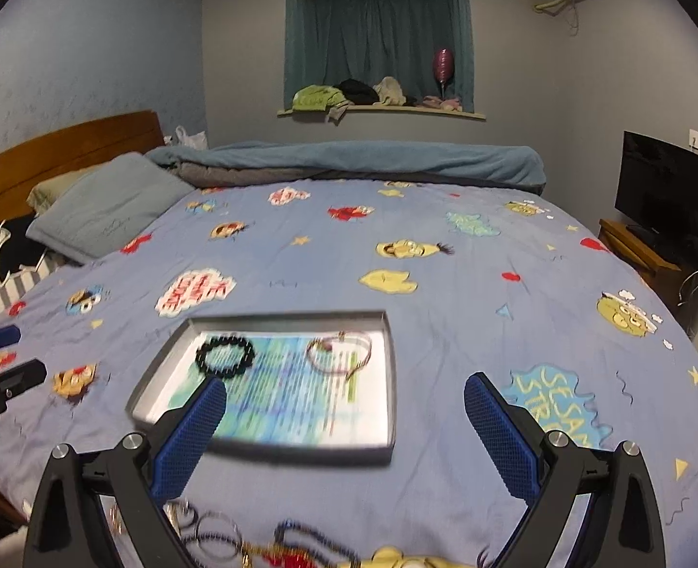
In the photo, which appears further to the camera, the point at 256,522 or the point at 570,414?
the point at 570,414

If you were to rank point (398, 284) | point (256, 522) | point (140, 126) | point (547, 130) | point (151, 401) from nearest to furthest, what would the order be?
point (256, 522), point (151, 401), point (398, 284), point (140, 126), point (547, 130)

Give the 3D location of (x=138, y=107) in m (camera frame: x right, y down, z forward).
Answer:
(-1.292, -1.118, 1.251)

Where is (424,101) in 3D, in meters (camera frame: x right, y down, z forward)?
(0.665, -1.587, 2.185)

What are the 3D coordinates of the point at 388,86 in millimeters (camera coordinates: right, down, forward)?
(340, -1680, 2114)

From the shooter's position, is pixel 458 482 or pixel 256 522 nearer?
pixel 256 522

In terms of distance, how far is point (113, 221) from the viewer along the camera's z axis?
2.445 ft

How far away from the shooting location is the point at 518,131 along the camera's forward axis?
6.155 feet

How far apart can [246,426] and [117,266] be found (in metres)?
0.621

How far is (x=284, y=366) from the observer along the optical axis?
13.74 inches

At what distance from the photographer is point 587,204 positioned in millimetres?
1460

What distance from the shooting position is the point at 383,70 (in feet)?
7.269

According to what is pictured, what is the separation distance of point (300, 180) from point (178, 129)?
1340 millimetres

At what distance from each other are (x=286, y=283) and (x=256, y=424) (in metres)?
0.285

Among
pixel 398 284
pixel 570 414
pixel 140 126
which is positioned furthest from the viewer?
pixel 140 126

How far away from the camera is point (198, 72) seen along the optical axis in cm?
175.2

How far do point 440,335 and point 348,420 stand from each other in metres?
0.172

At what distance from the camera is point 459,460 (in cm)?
22.5

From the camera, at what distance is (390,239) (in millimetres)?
656

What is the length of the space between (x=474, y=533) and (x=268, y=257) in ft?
1.939

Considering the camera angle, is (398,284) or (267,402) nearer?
(267,402)

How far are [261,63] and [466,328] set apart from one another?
2.462 m

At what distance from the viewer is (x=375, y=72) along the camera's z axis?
2232 mm
